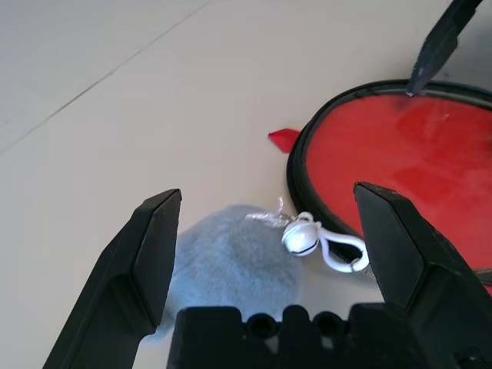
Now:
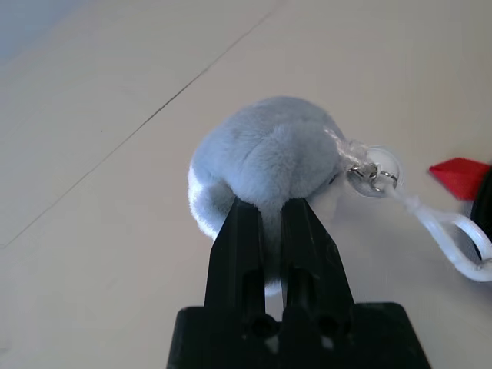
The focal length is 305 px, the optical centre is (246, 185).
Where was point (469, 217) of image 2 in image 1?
[288, 162]
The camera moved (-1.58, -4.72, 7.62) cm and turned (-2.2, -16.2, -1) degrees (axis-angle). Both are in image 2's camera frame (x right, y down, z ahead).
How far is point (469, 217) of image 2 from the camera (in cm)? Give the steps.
Same point in image 1: (288, 162)
Lens distortion: small
Corrected for the turn = (288, 162) rotated by (2.2, 16.2, 1) degrees = (383, 149)
Parallax in x = 383 - 469 = -86 px
Pixels from centre = 383 - 246 = 137 px
Depth = (focal length * move right - pixels from centre * move ahead) / parallax = (305 * (-1.58) - 137 * 7.62) / (-86) = (-481.9 - 1043.94) / (-86) = -1525.84 / (-86) = 17.7 cm
